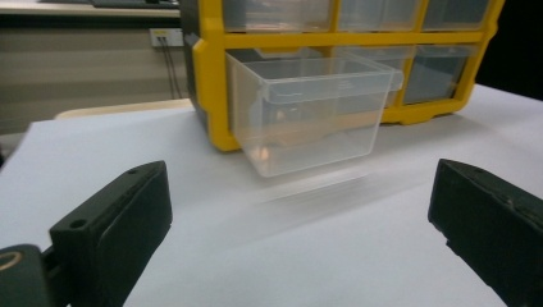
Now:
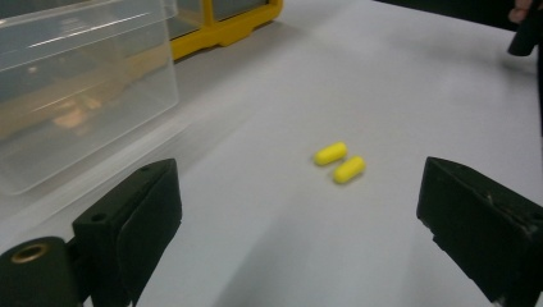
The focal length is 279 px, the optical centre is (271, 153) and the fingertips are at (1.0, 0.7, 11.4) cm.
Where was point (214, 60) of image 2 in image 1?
[392, 134]
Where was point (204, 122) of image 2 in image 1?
[381, 175]
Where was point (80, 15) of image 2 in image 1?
[349, 79]
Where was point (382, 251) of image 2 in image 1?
out of view
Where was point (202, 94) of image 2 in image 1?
[381, 155]
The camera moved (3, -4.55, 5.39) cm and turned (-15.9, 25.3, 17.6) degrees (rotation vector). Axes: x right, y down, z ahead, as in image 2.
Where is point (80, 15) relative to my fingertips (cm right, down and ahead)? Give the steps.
In image 1: (349, 79)
Lens distortion: small
With the camera's turn undone = (349, 79) rotated by (15.9, -25.3, -17.6) degrees = (184, -16)
Parallax in x = 184 - 80 = 104 px
Pixels from centre = 184 - 271 = -87 px
Depth = (focal length · move right - pixels from centre · move ahead) / parallax = (279 · 3 - (-87) · 5.39) / 104 = (837 - (-468.93)) / 104 = 1305.93 / 104 = 12.6 cm
Right of the camera ≈ -8.8 cm
Down from the camera ≈ -6.3 cm
From the fingertips = (right, down, depth) - fingertips = (-8.8, -6.3, 12.6) - (1.0, 0.7, 11.4) = (-9.8, -7.0, 1.2) cm
Between the fingers? no
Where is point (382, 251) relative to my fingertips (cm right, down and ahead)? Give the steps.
In image 1: out of view, so can't triangulate
Estimated depth ≈ 16.3 cm
Right of the camera = (x - centre x) · depth / focal length = (382 - 271) · 16.3 / 279 = 6.5 cm
Down from the camera = (y - centre y) · depth / focal length = (251 - 153) · 16.3 / 279 = 5.7 cm
From the fingertips = (right, down, depth) - fingertips = (6.5, 5.7, 16.3) - (1.0, 0.7, 11.4) = (5.5, 5.0, 4.9) cm
Between the fingers? no
